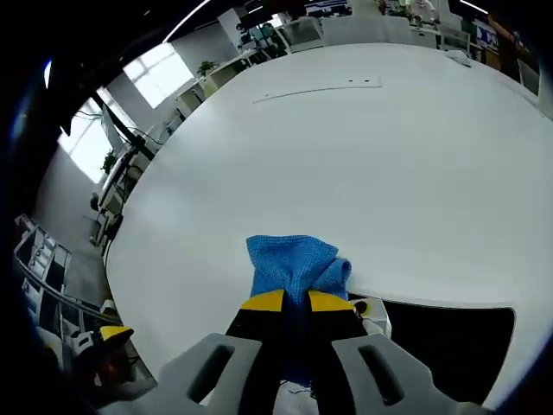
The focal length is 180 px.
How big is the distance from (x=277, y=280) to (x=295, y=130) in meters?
0.216

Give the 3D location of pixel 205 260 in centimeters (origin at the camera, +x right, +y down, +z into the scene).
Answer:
(-9.2, 5.7, 18.5)

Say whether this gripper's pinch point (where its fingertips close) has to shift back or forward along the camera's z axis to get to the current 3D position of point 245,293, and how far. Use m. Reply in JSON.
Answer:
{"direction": "forward", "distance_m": 0.021}

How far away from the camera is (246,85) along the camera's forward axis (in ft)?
1.745

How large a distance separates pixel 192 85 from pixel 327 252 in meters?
4.638

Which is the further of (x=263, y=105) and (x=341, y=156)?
(x=263, y=105)

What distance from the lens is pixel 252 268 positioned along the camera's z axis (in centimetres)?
15.9

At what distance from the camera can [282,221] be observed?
0.571 ft

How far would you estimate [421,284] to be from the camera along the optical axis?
100 millimetres

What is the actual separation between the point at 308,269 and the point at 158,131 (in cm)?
477.8

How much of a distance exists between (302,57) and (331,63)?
0.254 m

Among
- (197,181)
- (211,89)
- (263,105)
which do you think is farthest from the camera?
(211,89)

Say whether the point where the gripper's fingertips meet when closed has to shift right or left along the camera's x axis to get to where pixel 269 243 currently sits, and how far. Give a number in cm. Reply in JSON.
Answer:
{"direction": "left", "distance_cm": 2.3}

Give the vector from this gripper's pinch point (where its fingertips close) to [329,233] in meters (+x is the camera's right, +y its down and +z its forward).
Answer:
(0.025, -0.036, 0.023)

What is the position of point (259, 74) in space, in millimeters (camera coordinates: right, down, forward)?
(-107, -542, 571)

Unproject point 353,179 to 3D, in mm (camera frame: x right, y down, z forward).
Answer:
(66, -31, 169)

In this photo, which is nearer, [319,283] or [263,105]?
[319,283]

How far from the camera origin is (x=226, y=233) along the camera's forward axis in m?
0.193

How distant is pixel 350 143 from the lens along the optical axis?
0.196 metres

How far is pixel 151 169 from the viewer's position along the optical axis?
0.465 meters

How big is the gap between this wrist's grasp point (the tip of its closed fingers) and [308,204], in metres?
0.077

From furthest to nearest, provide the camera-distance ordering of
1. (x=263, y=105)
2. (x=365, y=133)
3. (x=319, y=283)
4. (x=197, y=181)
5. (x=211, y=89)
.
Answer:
(x=211, y=89) → (x=263, y=105) → (x=197, y=181) → (x=365, y=133) → (x=319, y=283)

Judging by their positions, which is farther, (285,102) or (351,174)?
(285,102)

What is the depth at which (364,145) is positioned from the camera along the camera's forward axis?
187mm

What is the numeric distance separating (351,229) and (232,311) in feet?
0.423

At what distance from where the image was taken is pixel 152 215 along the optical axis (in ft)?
0.972

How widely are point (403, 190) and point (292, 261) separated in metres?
0.120
